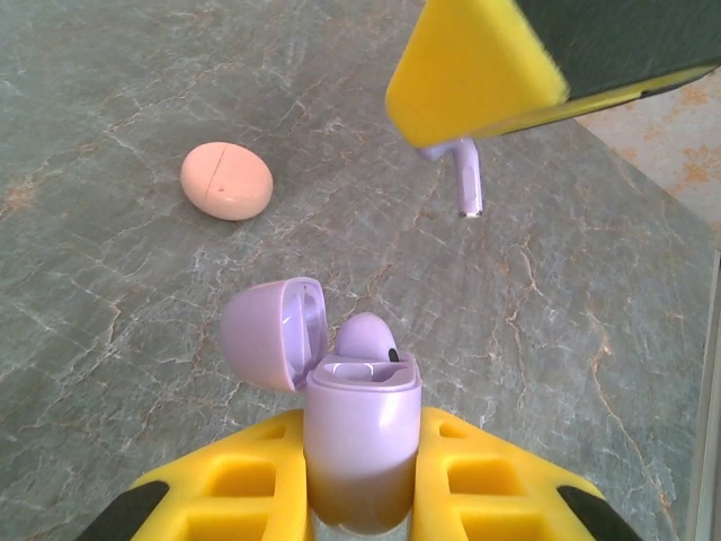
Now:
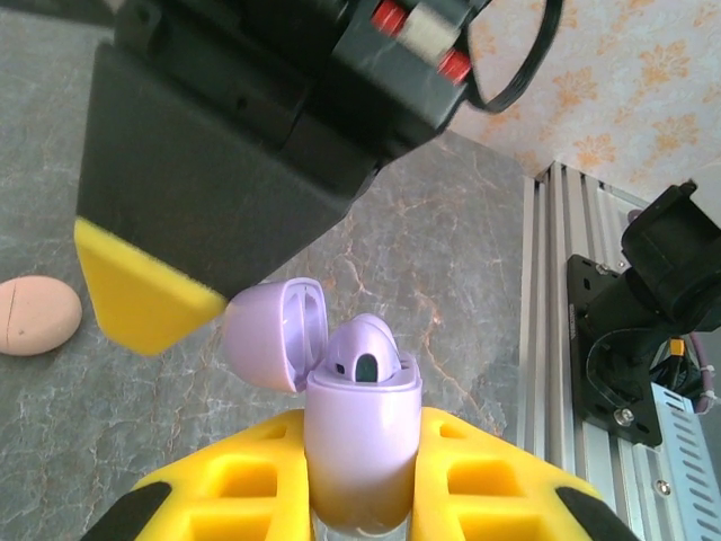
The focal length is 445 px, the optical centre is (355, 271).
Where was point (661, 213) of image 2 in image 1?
moved
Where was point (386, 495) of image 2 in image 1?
moved
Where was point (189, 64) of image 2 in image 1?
moved
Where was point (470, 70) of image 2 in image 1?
moved
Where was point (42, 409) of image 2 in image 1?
[213, 272]
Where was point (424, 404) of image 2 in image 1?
[584, 431]
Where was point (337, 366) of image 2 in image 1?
moved
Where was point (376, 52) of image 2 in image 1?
moved
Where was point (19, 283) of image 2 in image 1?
[229, 147]
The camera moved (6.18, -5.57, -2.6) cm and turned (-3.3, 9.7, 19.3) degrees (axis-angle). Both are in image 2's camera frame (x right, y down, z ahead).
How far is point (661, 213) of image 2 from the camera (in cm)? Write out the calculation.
Same point in image 1: it moved, so can't triangulate
Estimated depth ≈ 31.6 cm
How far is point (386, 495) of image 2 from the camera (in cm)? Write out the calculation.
Same point in image 1: it moved, so can't triangulate
Estimated depth ≈ 6.8 cm
